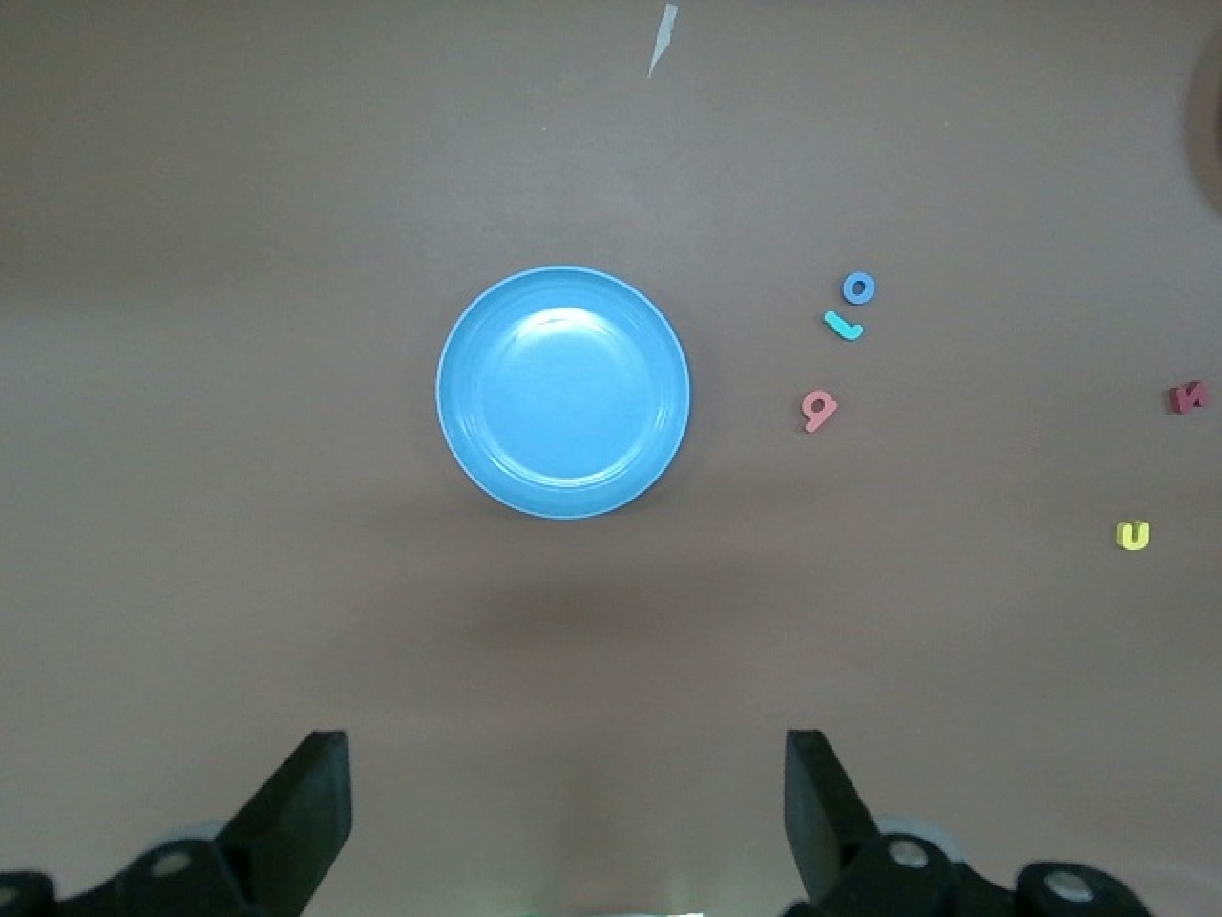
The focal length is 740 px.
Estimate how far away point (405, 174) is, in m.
0.57
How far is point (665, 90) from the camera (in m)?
0.56
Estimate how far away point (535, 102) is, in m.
0.56
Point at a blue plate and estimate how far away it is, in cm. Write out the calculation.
Position in the image: (562, 373)
Endpoints: (563, 266), (563, 518)
Size in pixels = 518 - 266 = 252 px
True size ≈ 19.8 cm
Distance = focal length × true size / size in pixels = 740 × 19.8 / 252 = 58.1 cm
